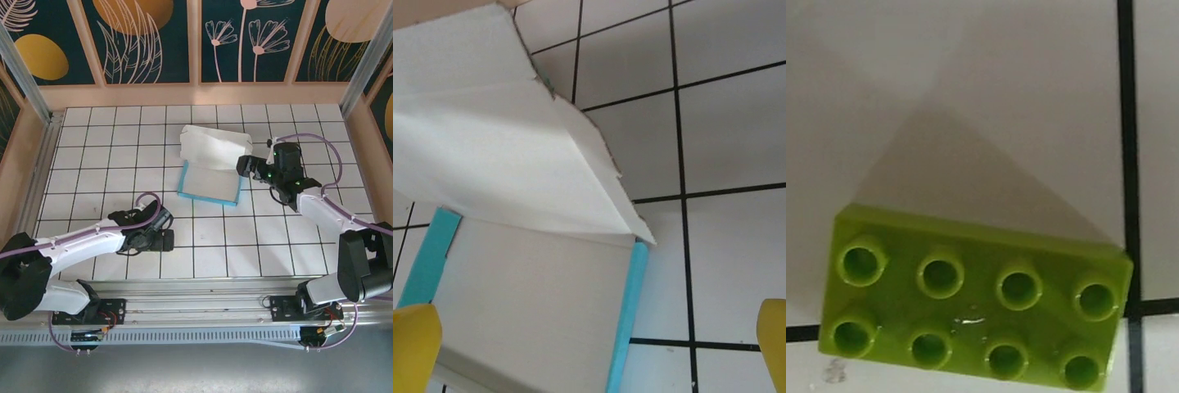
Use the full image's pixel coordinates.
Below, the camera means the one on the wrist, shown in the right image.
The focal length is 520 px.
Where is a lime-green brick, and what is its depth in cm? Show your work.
Pixel: (982, 298)
Opposite edges: (829, 277), (1120, 319)
Apparent size = sqrt((1120 - 829)^2 + (319 - 277)^2) = 294 px
Physical size ≈ 6.1 cm
Depth = focal length * physical size / apparent size = 520 * 6.1 / 294 = 10.8 cm
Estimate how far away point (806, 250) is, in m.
0.116
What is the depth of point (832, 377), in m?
0.121
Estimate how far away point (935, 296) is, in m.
0.104
